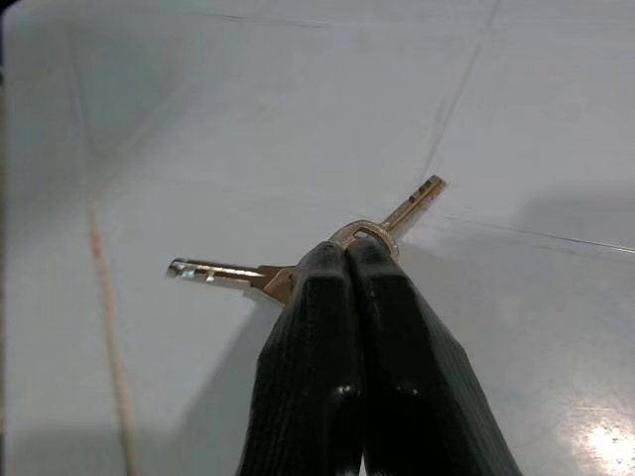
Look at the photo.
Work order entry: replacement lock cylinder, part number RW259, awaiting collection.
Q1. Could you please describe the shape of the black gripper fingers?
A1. They are long and taper to narrow, rounded tips that meet side by side.

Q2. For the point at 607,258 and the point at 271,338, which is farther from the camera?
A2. point at 607,258

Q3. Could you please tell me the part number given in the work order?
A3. RW259

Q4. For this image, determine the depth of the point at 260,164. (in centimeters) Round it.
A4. 15

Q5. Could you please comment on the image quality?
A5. Slightly soft and grainy, with a bright glare at the lower right.

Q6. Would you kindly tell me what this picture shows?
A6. Two black gripper fingers are closed over a pair of metal keys lying on a pale, tiled-looking surface with visible seam lines.

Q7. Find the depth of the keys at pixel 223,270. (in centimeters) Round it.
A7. 12

